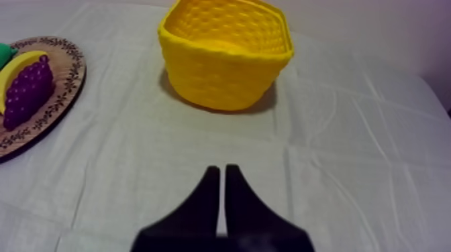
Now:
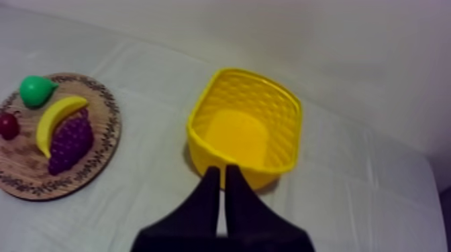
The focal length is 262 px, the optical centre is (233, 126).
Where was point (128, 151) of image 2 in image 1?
[95, 91]
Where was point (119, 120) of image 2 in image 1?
[83, 64]
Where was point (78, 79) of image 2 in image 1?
[38, 41]
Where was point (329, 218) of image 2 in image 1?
[346, 131]
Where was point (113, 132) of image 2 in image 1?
[76, 74]
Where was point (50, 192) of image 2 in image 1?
[5, 148]
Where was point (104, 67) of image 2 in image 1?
[65, 28]
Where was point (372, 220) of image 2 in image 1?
[392, 132]
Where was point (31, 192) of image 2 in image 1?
out of view
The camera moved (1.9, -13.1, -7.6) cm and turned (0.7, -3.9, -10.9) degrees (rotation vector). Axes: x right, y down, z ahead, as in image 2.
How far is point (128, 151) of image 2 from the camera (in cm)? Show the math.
Match in image 1: (95, 91)
Lens distortion: too large to triangulate
Depth by eye ≈ 44.5 cm
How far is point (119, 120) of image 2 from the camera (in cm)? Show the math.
Match in image 1: (83, 64)
Lens distortion: too large to triangulate
Depth by eye ≈ 46.6 cm
